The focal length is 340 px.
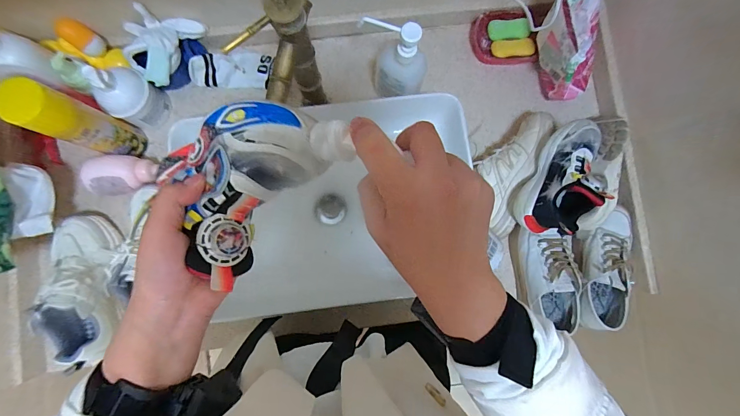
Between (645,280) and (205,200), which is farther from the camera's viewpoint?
(645,280)

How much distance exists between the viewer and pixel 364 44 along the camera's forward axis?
26.71 inches

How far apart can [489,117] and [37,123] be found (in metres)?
0.718

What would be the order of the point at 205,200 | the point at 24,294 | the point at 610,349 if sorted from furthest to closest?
the point at 610,349, the point at 24,294, the point at 205,200

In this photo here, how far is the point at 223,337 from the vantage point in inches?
21.13

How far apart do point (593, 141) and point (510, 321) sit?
16.73 inches

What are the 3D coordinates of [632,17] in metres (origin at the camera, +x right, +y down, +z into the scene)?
(0.469, -0.341, 0.604)

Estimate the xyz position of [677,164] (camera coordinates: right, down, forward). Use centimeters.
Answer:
(50.3, -7.1, 55.6)

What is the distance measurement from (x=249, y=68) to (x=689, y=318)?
902mm

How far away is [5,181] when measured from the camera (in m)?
0.513

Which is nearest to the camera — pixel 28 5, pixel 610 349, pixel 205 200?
pixel 205 200

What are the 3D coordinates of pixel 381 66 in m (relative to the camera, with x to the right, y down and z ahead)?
(0.020, -0.235, 0.563)

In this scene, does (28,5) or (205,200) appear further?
(28,5)

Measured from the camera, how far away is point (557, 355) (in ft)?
0.762

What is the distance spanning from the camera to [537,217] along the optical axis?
533 millimetres

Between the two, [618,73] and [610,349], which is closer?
[618,73]

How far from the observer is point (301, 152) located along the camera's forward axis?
242mm

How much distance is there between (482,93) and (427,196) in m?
0.559

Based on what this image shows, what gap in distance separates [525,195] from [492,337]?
1.236 feet

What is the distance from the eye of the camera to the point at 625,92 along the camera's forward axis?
637 mm

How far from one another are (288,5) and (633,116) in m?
0.633

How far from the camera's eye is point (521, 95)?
68.0 centimetres

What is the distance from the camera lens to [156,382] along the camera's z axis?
0.829ft
